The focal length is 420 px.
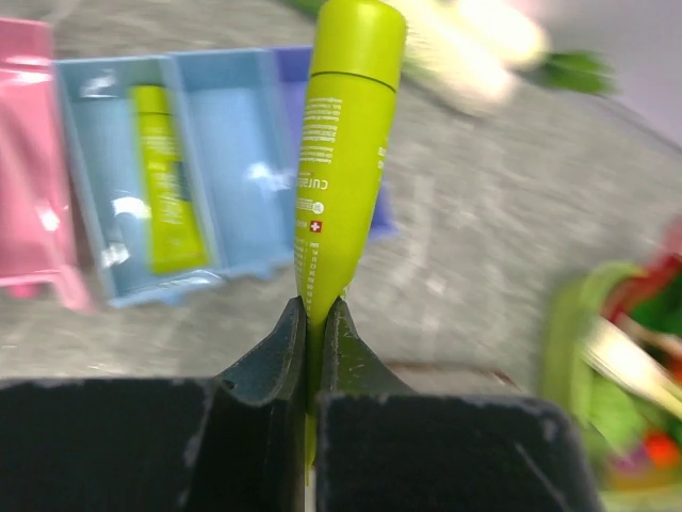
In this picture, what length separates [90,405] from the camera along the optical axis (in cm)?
3.3

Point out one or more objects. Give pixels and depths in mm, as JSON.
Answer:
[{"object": "light-green toothpaste", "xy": [343, 149], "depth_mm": 121}]

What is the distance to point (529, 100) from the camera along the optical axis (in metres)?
0.532

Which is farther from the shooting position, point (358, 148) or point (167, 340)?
point (167, 340)

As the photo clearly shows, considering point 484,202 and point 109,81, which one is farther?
point 484,202

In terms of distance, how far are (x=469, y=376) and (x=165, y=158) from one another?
37.3 centimetres

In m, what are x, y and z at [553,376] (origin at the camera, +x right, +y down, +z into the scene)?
(0.256, 0.140, 0.495)

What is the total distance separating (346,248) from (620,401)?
474 mm

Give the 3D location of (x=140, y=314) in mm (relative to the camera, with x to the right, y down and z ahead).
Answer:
(-169, 47, 351)

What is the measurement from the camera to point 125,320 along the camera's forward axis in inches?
13.63

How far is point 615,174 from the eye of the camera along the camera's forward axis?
1.963ft

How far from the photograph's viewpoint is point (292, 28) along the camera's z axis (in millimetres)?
408

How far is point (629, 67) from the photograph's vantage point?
537 mm

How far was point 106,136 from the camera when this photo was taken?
1.083 ft

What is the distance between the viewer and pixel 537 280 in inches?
20.96

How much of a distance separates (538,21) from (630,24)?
0.097 metres

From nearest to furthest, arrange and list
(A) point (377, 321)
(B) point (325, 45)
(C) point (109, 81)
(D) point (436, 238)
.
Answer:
(B) point (325, 45) → (C) point (109, 81) → (A) point (377, 321) → (D) point (436, 238)

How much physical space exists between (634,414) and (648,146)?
1.357 feet
